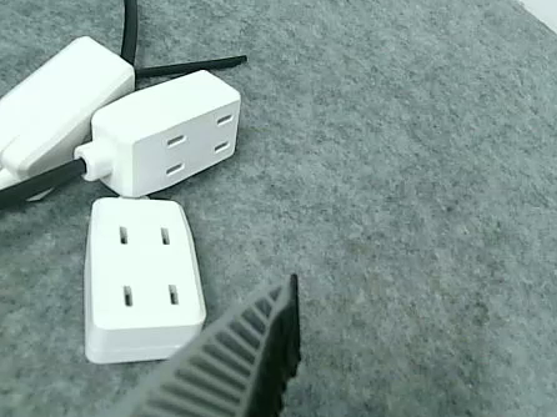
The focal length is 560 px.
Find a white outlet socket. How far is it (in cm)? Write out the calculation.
Position in the image: (142, 277)
Edges: (145, 199), (145, 360)
Size in pixels = 360 - 199 = 161 px
True size ≈ 4.8 cm
Depth = focal length × true size / size in pixels = 560 × 4.8 / 161 = 16.7 cm
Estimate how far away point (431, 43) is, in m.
0.330
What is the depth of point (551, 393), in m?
0.237
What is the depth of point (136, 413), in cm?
8.0
